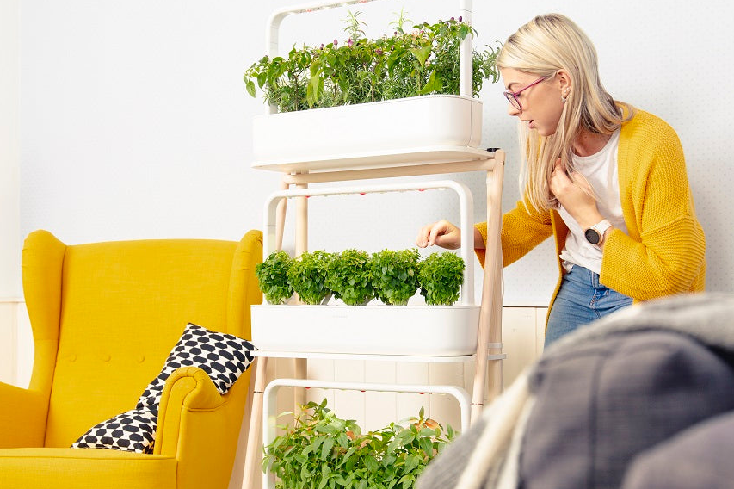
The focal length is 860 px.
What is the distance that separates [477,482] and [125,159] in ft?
9.05

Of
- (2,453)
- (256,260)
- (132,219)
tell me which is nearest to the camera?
(2,453)

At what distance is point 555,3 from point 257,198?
44.9 inches

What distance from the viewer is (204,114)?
2985 millimetres

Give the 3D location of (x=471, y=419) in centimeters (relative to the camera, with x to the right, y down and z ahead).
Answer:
(25, 41, 203)

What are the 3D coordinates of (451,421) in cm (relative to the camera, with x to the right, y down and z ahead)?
(24, 50, 245)

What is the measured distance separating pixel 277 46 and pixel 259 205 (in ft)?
1.96

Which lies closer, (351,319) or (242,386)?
(351,319)

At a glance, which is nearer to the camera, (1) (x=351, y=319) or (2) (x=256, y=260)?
(1) (x=351, y=319)

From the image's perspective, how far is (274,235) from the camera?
2.38m

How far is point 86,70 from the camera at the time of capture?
3.22m

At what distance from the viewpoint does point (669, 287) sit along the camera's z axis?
1780 mm

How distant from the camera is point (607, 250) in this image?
6.02 feet

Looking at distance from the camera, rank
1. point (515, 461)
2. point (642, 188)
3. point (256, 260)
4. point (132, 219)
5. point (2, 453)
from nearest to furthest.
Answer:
1. point (515, 461)
2. point (642, 188)
3. point (2, 453)
4. point (256, 260)
5. point (132, 219)

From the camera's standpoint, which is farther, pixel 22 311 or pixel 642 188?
pixel 22 311

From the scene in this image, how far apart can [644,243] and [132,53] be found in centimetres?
208

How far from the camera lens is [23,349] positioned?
129 inches

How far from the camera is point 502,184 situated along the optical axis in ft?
7.56

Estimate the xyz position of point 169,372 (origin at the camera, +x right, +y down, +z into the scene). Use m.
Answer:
(-0.56, 0.36, 2.46)

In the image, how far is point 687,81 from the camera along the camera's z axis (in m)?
2.21

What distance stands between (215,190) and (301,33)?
61 centimetres

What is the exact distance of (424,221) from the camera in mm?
2569

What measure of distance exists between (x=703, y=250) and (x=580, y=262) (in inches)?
11.2
